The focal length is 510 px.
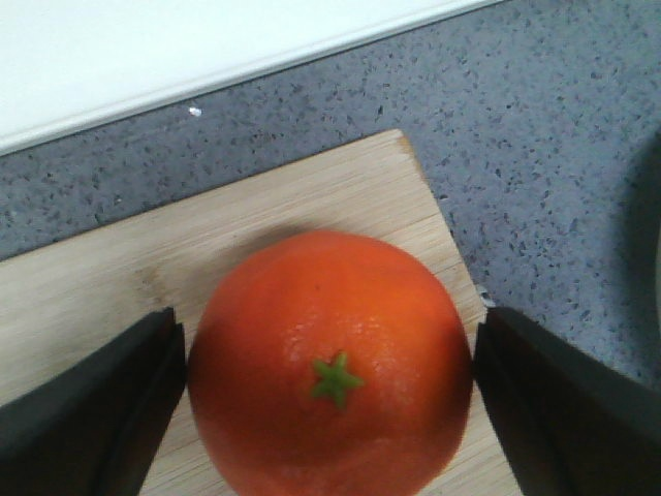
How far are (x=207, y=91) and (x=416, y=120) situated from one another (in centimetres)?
8.1

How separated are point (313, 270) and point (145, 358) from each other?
1.41 inches

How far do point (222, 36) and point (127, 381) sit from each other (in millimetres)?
140

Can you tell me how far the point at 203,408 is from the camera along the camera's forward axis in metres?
0.104

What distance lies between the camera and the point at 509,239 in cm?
19.8

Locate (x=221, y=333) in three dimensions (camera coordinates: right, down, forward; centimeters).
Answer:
(-2.2, 2.2, 10.4)

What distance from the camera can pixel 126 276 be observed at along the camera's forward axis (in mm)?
153

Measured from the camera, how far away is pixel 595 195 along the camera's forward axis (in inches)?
8.27

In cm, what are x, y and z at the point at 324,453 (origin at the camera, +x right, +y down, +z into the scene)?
(-0.1, 4.0, 9.0)

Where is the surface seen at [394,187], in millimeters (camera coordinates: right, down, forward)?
(22, -13, 175)

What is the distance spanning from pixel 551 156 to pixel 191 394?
17.0 cm

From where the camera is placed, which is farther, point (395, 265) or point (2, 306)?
point (2, 306)

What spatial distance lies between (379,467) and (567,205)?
0.153m

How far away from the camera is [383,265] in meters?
0.109

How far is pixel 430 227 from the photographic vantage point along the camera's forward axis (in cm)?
17.5

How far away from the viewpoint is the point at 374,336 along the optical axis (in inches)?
3.78

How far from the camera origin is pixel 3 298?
14.6 centimetres

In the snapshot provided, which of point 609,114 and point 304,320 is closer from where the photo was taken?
point 304,320

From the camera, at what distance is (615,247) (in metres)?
0.207

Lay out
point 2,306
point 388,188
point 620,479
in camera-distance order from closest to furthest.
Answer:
point 620,479
point 2,306
point 388,188

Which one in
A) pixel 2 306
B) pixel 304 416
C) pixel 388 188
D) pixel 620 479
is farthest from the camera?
pixel 388 188

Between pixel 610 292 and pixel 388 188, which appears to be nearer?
pixel 388 188

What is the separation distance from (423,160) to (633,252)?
95mm
